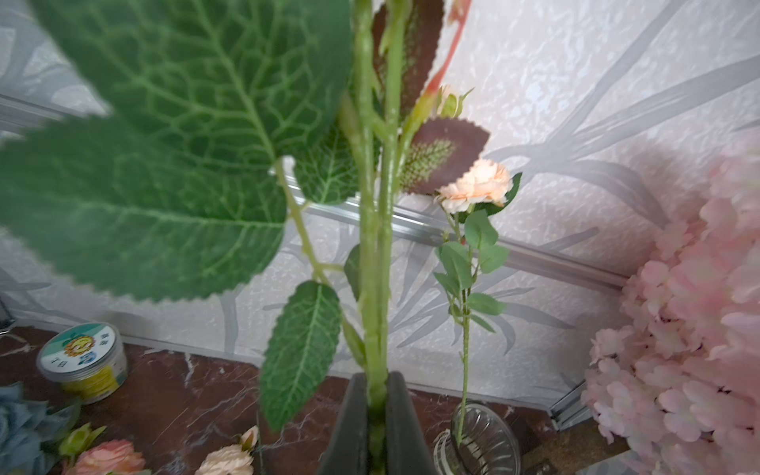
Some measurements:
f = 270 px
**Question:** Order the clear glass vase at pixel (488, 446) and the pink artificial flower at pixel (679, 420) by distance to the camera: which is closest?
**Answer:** The pink artificial flower

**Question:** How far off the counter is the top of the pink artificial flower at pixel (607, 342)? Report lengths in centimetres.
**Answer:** 34.5 cm

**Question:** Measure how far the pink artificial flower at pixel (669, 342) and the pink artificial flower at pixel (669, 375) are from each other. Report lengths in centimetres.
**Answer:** 3.6 cm

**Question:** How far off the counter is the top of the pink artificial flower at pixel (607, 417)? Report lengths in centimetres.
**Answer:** 28.2 cm

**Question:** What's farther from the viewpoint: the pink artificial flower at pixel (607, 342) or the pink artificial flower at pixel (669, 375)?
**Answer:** The pink artificial flower at pixel (607, 342)

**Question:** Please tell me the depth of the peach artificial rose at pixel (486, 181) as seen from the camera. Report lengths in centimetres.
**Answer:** 25.8 cm

